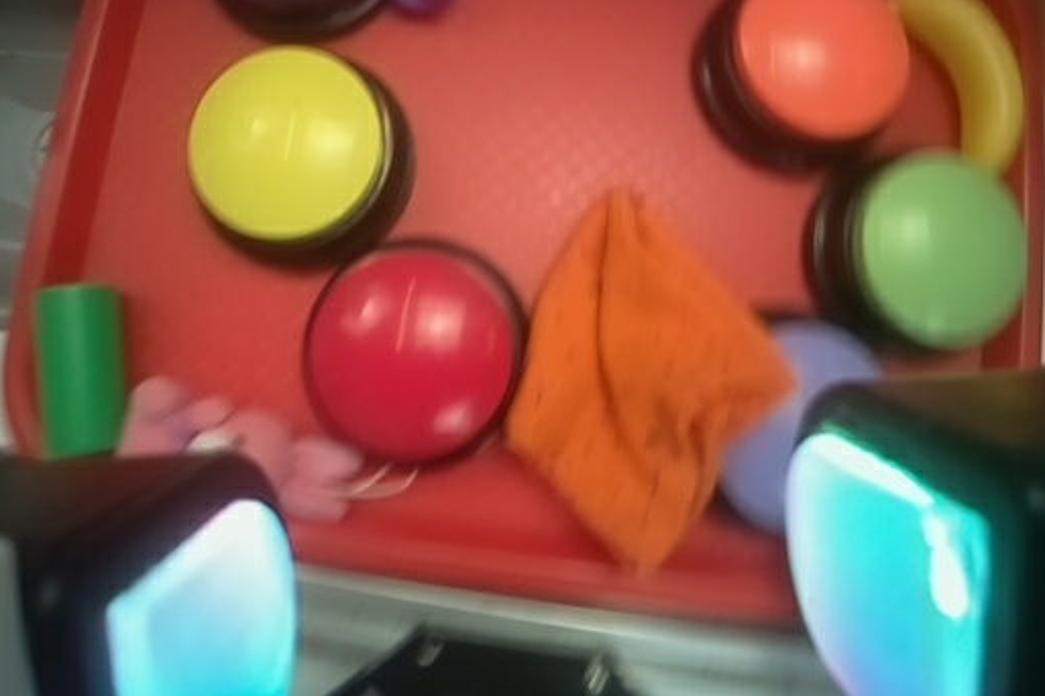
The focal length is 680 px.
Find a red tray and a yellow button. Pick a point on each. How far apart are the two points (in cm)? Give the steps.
Red tray: at (546, 98), depth ≈ 28.2 cm
Yellow button: at (288, 145), depth ≈ 23.9 cm
Offset across the image ≈ 9.6 cm
Depth offset = 28.2 - 23.9 = 4.3 cm
Total distance = sqrt(offset across the image^2 + depth offset^2) = sqrt(9.6^2 + 4.3^2) = 10.5 cm
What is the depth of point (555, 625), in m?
0.25
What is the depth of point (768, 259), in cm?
27.9
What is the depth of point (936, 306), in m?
0.25
